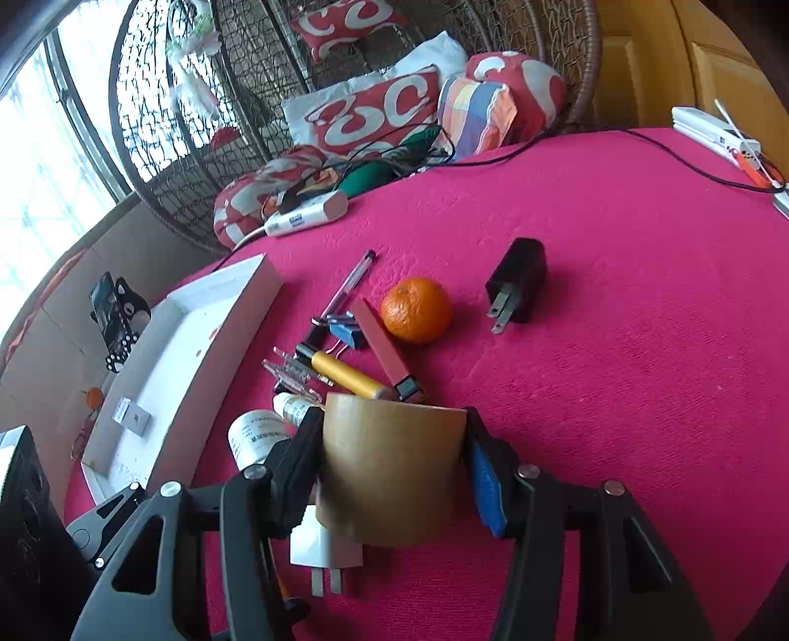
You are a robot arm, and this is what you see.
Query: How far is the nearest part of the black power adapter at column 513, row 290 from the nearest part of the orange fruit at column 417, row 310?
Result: 2.2 cm
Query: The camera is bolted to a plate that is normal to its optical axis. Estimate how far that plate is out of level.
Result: 49°
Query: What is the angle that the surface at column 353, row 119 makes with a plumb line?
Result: 38°
